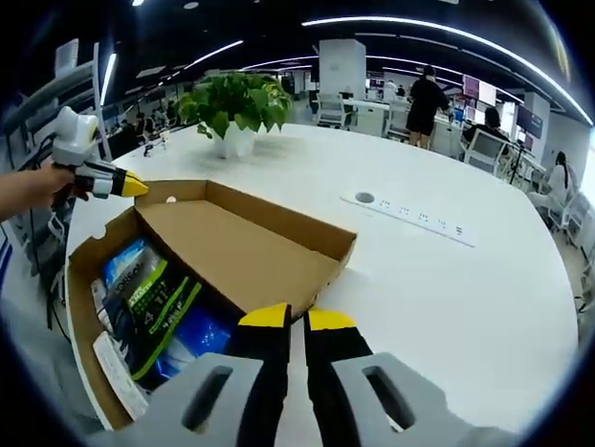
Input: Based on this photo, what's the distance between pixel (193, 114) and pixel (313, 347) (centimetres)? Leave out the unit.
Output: 64.9
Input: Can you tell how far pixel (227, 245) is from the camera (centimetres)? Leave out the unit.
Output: 21.8
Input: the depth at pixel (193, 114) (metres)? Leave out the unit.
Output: 0.488
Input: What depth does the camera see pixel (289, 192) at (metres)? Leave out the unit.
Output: 0.425
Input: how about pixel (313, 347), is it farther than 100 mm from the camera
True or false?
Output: false
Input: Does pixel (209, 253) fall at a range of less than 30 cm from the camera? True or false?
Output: true
